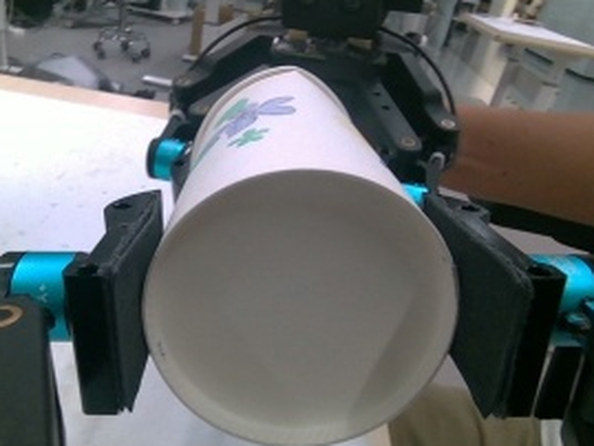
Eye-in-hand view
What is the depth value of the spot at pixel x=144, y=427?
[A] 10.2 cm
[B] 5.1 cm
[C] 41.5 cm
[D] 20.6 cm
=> [D]
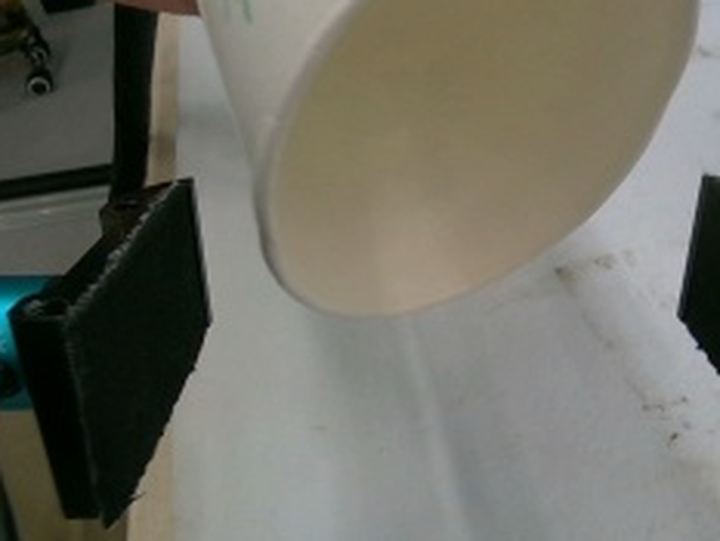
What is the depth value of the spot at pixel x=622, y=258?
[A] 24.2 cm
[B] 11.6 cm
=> [A]
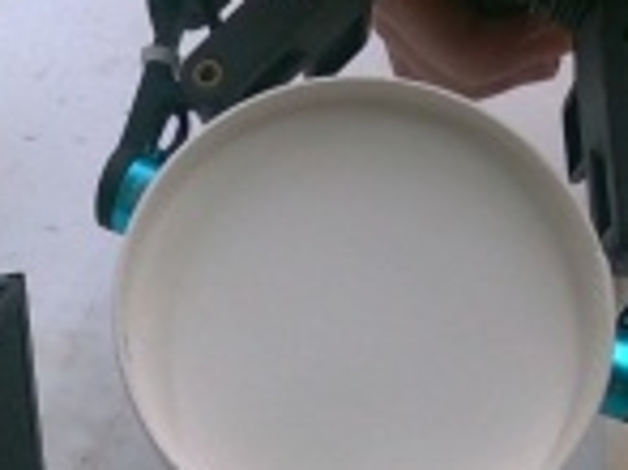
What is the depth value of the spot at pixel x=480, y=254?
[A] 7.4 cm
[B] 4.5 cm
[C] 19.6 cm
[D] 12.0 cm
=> [D]
